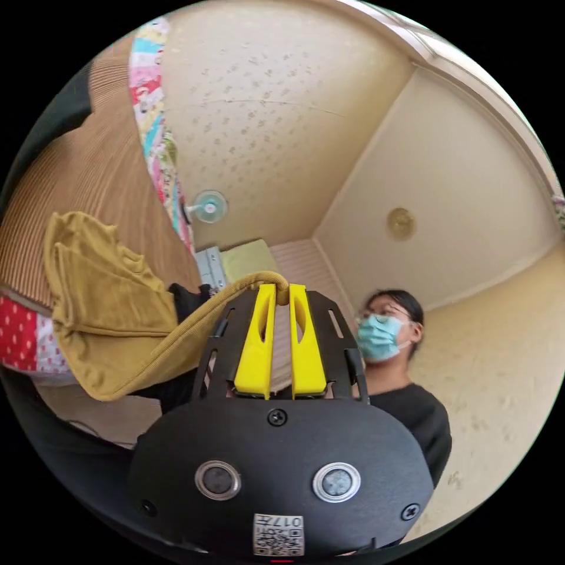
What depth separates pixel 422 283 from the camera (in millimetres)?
2699

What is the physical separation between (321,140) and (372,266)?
2.992 metres

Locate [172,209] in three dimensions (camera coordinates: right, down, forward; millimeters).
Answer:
(-1254, -884, 1464)

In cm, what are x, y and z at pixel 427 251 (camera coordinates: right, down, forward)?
(273.9, -72.2, 244.8)

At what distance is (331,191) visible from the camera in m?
3.698

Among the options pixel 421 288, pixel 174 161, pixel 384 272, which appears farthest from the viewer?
pixel 384 272

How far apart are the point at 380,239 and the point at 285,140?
2.824 meters

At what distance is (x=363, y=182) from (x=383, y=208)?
2.644 feet

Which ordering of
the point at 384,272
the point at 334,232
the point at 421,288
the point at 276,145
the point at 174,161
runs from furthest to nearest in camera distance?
the point at 334,232 > the point at 384,272 > the point at 421,288 > the point at 276,145 > the point at 174,161

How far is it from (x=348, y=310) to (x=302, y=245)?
2446 millimetres

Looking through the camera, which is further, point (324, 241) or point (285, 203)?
point (324, 241)

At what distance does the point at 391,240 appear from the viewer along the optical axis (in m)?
3.084

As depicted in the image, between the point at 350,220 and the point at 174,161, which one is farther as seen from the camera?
the point at 350,220

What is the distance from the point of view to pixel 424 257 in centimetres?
253.6

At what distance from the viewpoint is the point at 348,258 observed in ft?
14.289

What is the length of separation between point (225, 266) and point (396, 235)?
153.80 inches

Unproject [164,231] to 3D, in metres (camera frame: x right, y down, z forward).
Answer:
(-0.988, -0.470, 1.099)

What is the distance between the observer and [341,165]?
2943 mm

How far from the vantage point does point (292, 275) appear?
15.203 ft

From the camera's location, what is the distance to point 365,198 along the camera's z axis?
10.653 feet

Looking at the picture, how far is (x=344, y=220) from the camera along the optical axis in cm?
403.6

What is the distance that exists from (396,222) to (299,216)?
7.811 feet
